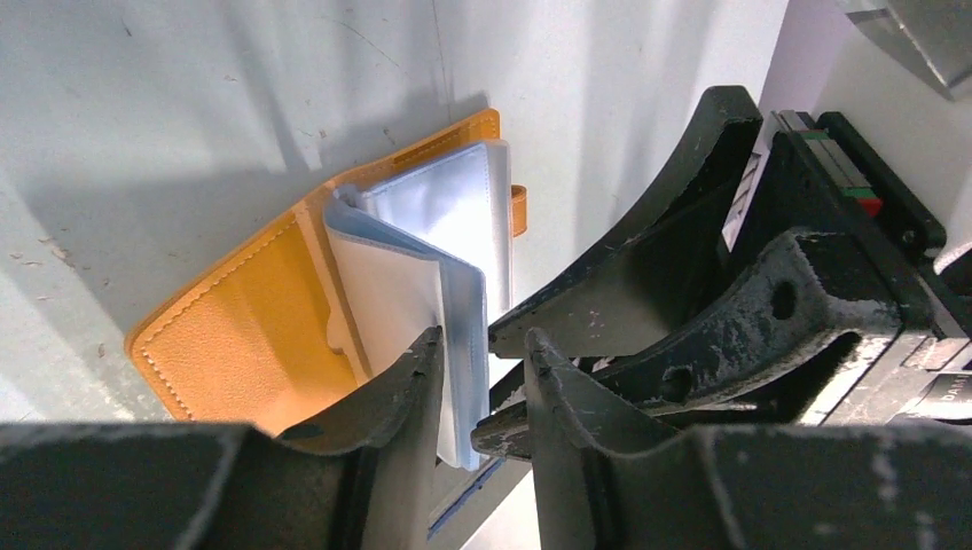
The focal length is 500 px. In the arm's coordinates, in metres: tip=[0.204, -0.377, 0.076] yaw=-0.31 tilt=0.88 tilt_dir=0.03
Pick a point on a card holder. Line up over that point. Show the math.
Card holder: at (234, 332)
Spot straight below the gripper: (352, 260)
Gap right in the image ≈ -0.047 m
Gap up in the image ≈ -0.005 m
Image right, in the arm's axes = (cos(yaw), sin(yaw)) = (cos(-0.31), sin(-0.31)) = (0.952, -0.305)
Image up, in the arm's axes = (-sin(yaw), cos(yaw)) = (0.305, 0.952)
Move = gap right × image right + gap up × image up = -0.047 × (0.952, -0.305) + (-0.005) × (0.305, 0.952) = (-0.046, 0.010) m
Goal = tip + move = (0.204, -0.377) + (-0.046, 0.010) = (0.158, -0.367) m
Length of the move = √((-0.046)² + 0.010²) = 0.047 m
Lined up already (within 0.02 m)? 0.047 ≥ 0.02, so no
